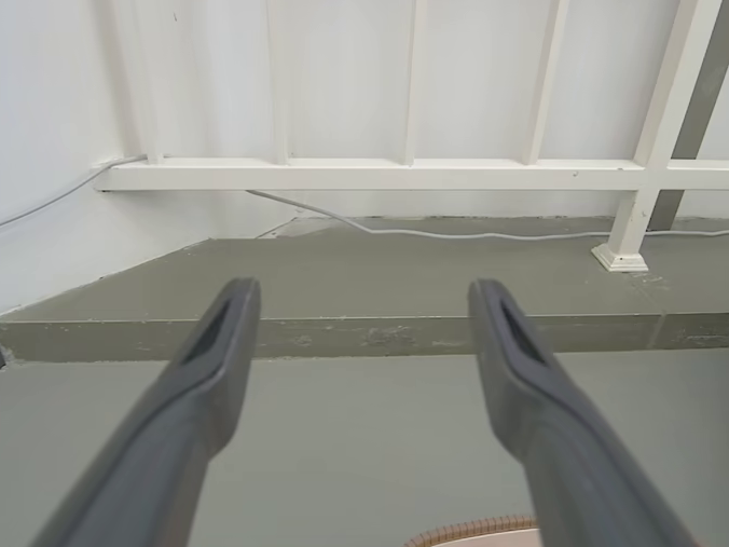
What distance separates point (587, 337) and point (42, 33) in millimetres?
862

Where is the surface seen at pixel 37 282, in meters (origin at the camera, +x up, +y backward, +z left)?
(-0.012, -0.742, 0.483)

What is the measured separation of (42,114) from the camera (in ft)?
2.137

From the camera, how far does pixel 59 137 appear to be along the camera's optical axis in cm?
67.9

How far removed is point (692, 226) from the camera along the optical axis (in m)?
1.063

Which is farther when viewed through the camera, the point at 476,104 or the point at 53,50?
the point at 476,104

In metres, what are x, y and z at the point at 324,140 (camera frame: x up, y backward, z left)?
(0.259, -1.006, 0.080)

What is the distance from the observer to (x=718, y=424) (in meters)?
0.716

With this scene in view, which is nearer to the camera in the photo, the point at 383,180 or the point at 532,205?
the point at 383,180

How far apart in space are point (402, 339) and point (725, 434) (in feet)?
1.469

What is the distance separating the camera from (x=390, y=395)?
738mm

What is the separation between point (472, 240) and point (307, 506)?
0.571 meters

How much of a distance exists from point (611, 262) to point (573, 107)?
32.5cm

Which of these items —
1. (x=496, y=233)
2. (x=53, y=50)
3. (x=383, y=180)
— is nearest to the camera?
(x=53, y=50)

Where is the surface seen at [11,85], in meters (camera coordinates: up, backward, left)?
(0.232, -0.610, 0.436)

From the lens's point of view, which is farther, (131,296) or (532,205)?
(532,205)

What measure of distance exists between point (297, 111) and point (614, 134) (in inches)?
24.94

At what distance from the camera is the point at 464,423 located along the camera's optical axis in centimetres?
70.2

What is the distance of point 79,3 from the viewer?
632mm

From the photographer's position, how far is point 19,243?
69.7 cm

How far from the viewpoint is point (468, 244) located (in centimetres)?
96.1

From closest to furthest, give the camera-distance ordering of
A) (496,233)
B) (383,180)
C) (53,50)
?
(53,50)
(383,180)
(496,233)

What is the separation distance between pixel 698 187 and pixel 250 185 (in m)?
0.707
